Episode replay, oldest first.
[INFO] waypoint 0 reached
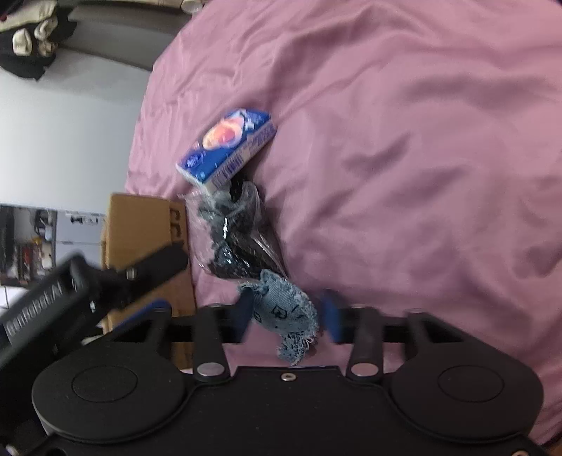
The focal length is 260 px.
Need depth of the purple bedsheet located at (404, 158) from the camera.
0.120 meters from the camera.

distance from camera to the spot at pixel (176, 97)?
About 0.352 meters from the camera.

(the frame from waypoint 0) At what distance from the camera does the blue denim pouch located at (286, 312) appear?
Somewhere near 0.134 meters.

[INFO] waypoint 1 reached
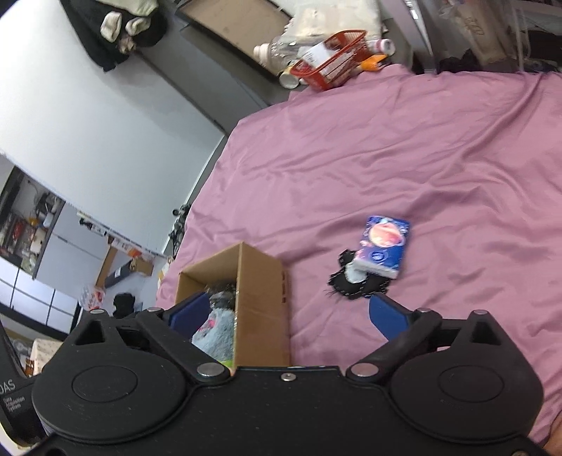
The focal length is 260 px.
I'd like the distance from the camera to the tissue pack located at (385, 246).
It's roughly 0.271 meters from the lens.

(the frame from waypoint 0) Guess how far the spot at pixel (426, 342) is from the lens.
It's 0.064 meters away.

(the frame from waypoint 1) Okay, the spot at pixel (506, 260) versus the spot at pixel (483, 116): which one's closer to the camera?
The spot at pixel (506, 260), by the look of it.

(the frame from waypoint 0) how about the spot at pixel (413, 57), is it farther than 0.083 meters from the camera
Yes.

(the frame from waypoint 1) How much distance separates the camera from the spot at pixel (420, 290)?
Estimated at 0.250 meters.

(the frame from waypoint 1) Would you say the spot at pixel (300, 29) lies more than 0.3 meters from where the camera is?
Yes.

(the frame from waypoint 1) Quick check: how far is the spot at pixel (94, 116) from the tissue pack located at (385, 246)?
The distance is about 1.505 meters.

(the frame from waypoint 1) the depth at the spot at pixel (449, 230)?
About 0.257 meters.

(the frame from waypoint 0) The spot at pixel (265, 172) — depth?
Looks like 0.185 meters.

